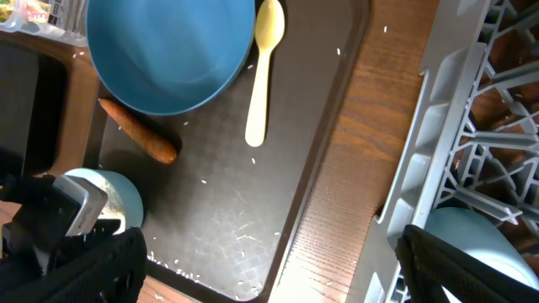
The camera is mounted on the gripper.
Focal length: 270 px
In a horizontally flipped, selfie-style version of this photo, is the light blue bowl at 169,45 on the right or left?
[a] left
[b] right
[b]
If paper is unrolled rightward across the image from beyond both, which of the spoon at 270,18 or the carrot at 152,142 vanishes under it second?
[a] the carrot
[b] the spoon
[b]
To list the carrot at 152,142 after the spoon at 270,18 when naming things across the image from one edge to the other, which edge, right or left, do you begin at?
[a] left
[b] right
[b]
